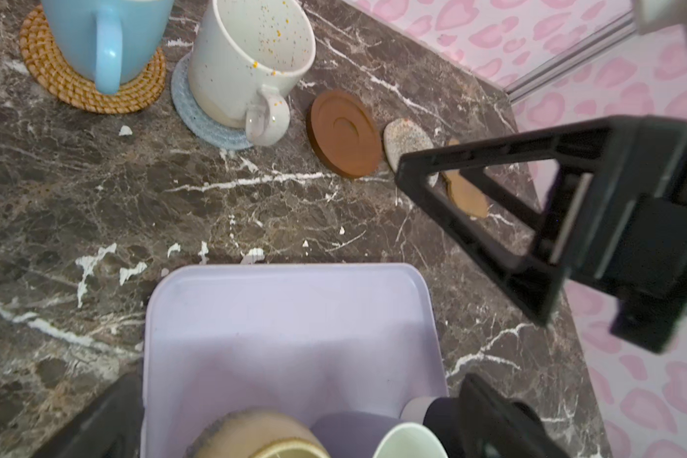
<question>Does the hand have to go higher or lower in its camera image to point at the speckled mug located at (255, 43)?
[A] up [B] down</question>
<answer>[A] up</answer>
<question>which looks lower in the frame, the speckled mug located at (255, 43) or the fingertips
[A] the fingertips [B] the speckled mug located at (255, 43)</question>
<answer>[A] the fingertips</answer>
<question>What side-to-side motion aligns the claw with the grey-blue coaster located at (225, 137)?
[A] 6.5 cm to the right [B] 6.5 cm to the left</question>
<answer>[B] 6.5 cm to the left</answer>
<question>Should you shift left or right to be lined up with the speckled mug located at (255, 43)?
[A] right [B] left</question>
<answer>[B] left</answer>
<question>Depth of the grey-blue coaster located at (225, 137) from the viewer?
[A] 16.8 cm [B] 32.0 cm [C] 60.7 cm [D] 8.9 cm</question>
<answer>[B] 32.0 cm</answer>
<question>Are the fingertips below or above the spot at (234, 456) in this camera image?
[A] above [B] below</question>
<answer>[A] above</answer>
